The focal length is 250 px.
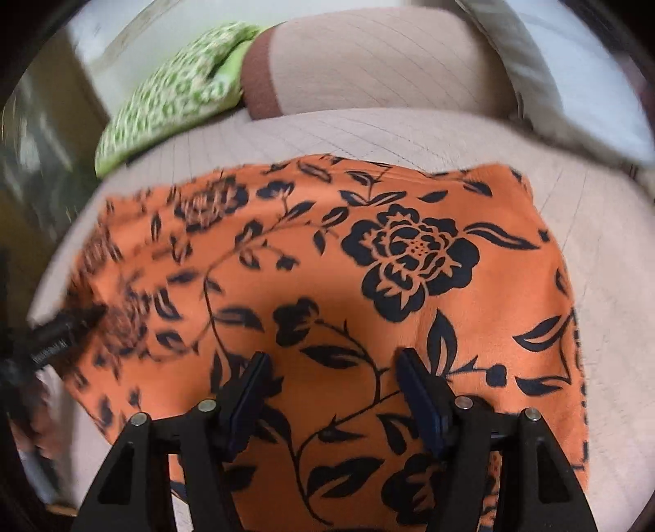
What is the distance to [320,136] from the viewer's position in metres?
0.28

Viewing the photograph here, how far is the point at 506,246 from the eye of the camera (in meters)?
0.12

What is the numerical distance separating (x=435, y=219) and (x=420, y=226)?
0.01m

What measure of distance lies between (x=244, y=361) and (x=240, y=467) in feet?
0.18

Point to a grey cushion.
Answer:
[573, 94]

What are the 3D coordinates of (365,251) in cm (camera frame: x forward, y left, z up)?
(14.0, -2.0, 2.1)

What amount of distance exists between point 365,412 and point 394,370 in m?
0.02

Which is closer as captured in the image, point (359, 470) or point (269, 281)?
point (359, 470)

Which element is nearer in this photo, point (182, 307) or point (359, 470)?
point (359, 470)

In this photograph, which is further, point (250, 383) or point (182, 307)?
point (182, 307)

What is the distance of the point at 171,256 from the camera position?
17.1cm

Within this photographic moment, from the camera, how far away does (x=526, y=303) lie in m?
0.10

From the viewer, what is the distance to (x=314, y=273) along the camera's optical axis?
0.460ft

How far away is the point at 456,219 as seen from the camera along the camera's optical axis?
5.43 inches

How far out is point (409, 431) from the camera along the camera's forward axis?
0.09 m

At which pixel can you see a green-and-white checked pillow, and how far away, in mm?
(172, 107), 331 mm

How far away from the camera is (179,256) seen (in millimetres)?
169

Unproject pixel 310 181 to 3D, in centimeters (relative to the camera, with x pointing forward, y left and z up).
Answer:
(18.1, 1.5, 8.3)

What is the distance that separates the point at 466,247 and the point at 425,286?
3.5 centimetres
